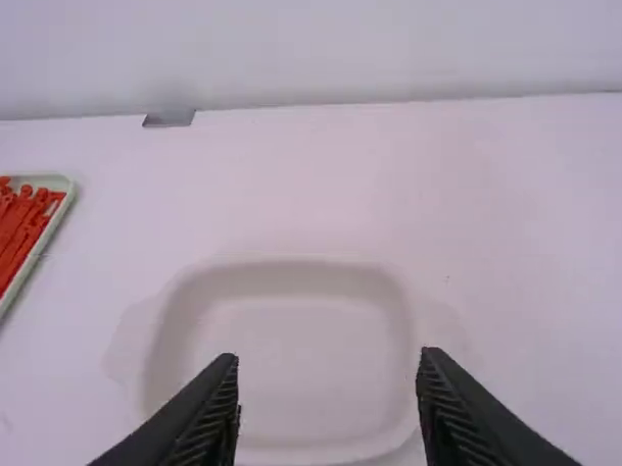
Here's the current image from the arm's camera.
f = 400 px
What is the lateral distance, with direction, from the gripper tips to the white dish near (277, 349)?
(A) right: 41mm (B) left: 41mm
(B)

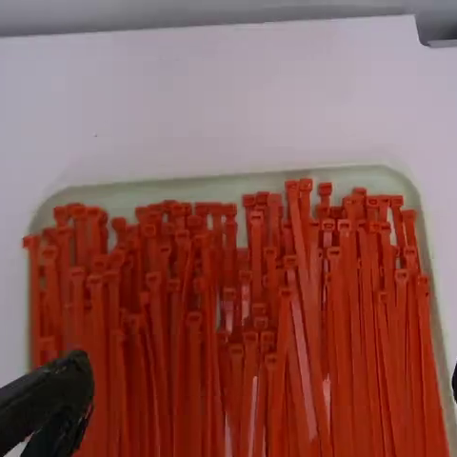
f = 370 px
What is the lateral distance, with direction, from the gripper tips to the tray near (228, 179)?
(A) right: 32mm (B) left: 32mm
(B)

